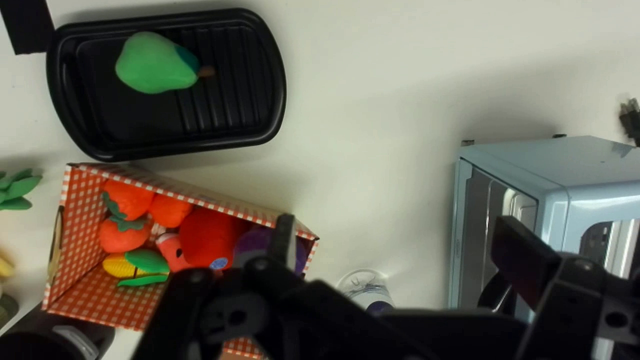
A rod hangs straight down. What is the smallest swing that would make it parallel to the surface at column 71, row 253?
16°.

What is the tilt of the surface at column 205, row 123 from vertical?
89°.

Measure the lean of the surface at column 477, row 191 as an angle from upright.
1°.

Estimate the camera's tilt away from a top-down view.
19°.

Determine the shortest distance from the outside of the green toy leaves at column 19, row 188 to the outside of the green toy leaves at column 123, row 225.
90 mm.

